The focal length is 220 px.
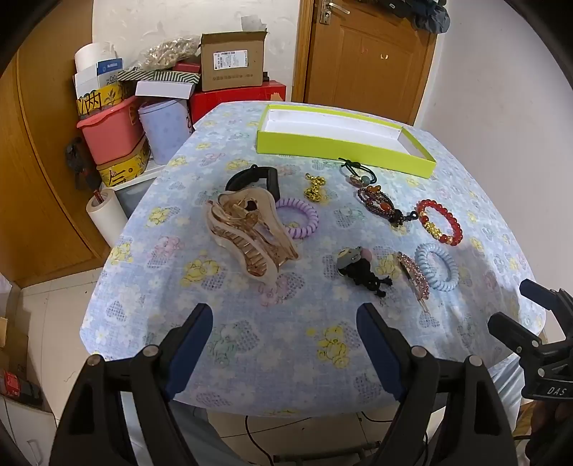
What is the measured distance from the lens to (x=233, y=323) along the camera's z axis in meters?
0.140

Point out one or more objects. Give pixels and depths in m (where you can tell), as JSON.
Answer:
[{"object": "dark bead bracelet", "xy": [380, 204]}, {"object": "blue coil tie", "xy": [437, 267]}, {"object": "pink bin", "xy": [111, 133], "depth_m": 0.523}, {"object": "wooden door", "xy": [365, 54]}, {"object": "black charm tie", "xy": [362, 269]}, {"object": "gold chain", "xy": [315, 188]}]

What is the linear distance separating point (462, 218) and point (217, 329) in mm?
333

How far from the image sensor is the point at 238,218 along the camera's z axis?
152mm

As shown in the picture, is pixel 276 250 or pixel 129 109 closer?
pixel 276 250

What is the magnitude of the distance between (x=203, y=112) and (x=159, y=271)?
81.2 cm

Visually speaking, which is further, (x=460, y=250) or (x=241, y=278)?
(x=460, y=250)

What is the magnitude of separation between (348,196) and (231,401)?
0.224m

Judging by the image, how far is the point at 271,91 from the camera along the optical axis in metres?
0.748

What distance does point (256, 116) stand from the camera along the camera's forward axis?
390mm

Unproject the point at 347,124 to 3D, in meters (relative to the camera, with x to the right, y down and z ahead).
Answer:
(0.125, -0.239, 0.372)

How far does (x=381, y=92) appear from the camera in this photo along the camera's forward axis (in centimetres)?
96.9

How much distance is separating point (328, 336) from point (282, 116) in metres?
0.384

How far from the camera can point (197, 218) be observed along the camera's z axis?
200 millimetres

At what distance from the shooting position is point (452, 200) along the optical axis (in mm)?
264

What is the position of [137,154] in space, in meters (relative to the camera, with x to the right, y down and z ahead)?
(-0.548, -0.343, 0.641)

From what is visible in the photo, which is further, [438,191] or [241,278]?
[438,191]

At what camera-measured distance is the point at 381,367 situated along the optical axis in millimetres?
76
